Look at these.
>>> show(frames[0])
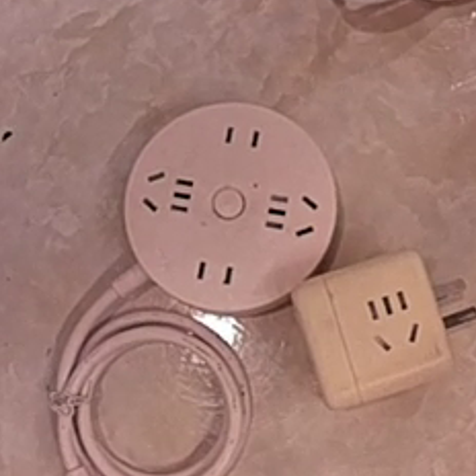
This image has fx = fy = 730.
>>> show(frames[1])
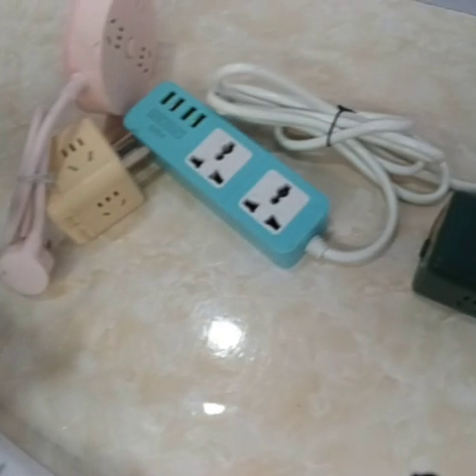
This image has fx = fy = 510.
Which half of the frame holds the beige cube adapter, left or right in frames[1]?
left
